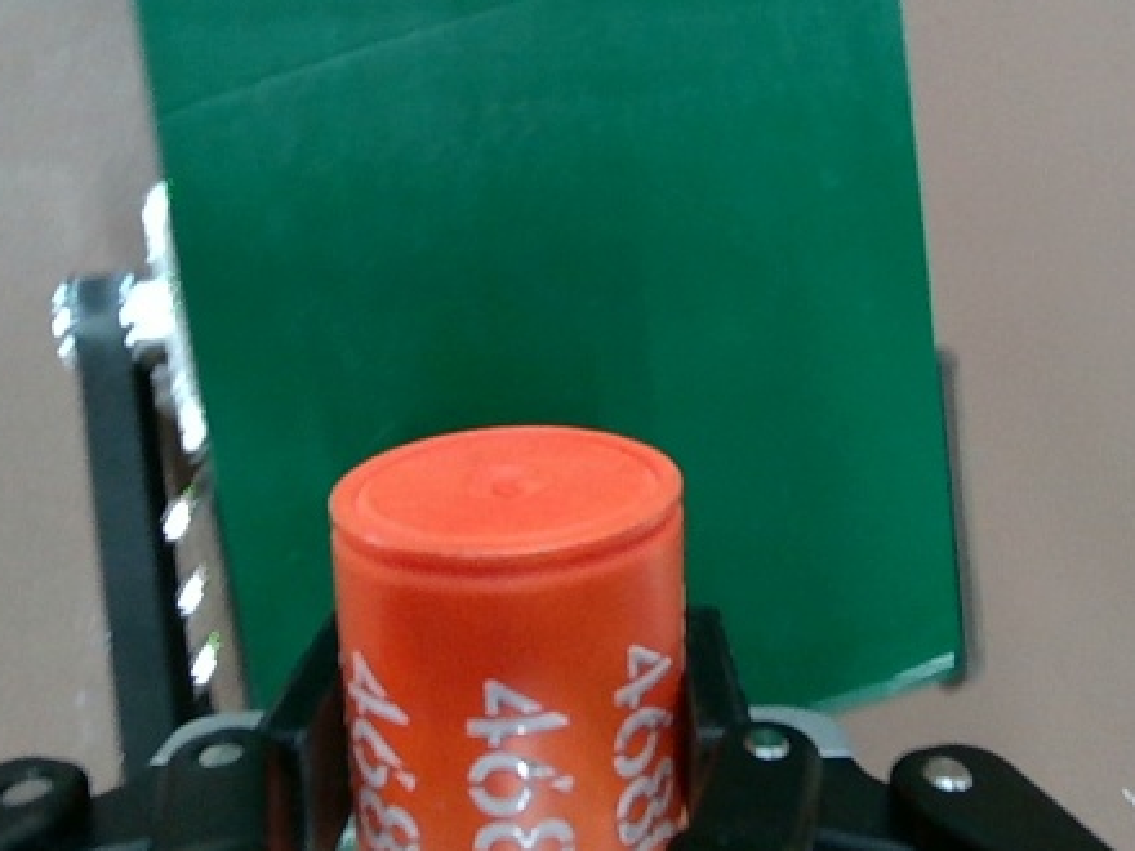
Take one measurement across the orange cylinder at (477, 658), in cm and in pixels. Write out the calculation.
Actual span ≈ 4.0 cm
Endpoints: (341, 658), (682, 658)
Apparent span = 682 - 341 = 341 px
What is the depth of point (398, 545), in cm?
10.8
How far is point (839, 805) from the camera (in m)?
0.110
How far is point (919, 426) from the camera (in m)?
0.214
